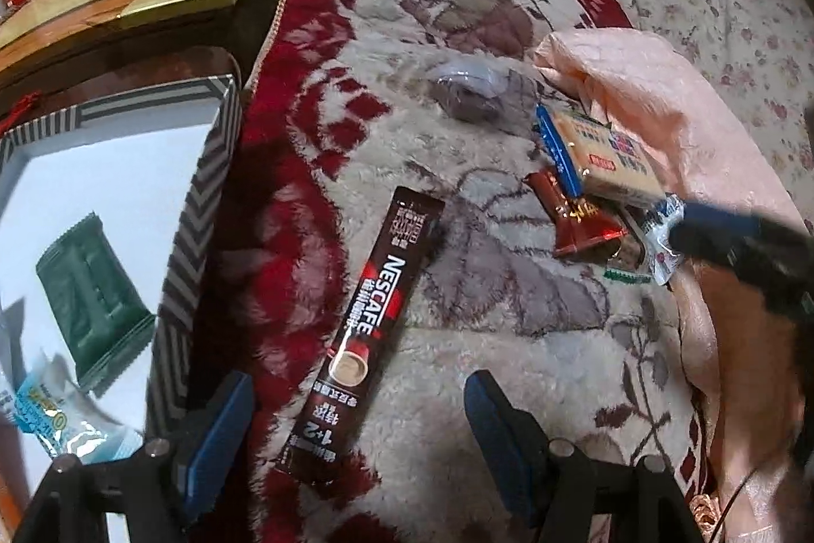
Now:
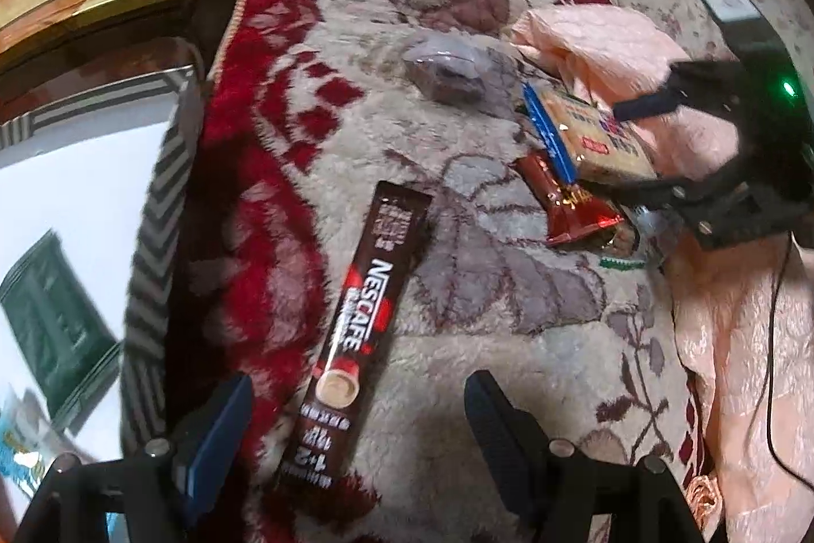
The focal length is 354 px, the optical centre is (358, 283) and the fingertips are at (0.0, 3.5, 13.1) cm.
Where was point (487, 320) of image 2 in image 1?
[491, 319]
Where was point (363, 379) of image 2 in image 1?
[372, 363]
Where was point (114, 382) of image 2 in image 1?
[144, 349]
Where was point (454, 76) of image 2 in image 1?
[473, 96]
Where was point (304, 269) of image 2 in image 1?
[326, 262]
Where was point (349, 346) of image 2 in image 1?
[361, 331]
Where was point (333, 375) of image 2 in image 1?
[345, 356]
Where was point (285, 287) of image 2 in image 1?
[308, 277]
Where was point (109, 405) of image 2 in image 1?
[137, 369]
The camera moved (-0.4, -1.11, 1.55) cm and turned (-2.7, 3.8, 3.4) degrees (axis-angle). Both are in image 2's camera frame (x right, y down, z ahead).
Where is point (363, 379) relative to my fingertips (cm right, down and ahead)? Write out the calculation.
Same point in image 1: (372, 363)
Lens distortion: small
With the camera's turn undone = (372, 363) rotated by (2.7, -3.8, -3.4) degrees = (353, 345)
Disparity in y = 345 − 379 = -34 px
Pixels from centre = 345 − 283 = 62 px
Depth = (focal length × move down − pixels from centre × move ahead) / disparity = (354 × (-1.11) − 62 × 1.55) / (-34) = (-392.94 − 96.1) / (-34) = -489.04 / (-34) = 14.4 cm
Right of the camera = (x − centre x) × depth / focal length = (363 − 358) × 14.4 / 354 = 0.2 cm
Down from the camera = (y − centre y) × depth / focal length = (379 − 283) × 14.4 / 354 = 3.9 cm
From the fingertips = (right, down, depth) − fingertips = (0.2, 3.9, 14.4) − (0.0, 3.5, 13.1) = (0.2, 0.4, 1.3) cm
Between the fingers? maybe
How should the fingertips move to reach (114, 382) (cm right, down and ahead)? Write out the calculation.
Same point in image 1: (144, 349)
Lens distortion: too large to triangulate
Estimated depth ≈ 11.8 cm
Right of the camera ≈ -10.2 cm
Down from the camera ≈ 4.1 cm
From the fingertips = (right, down, depth) − fingertips = (-10.2, 4.1, 11.8) − (0.0, 3.5, 13.1) = (-10.2, 0.6, -1.3) cm
Between the fingers? no
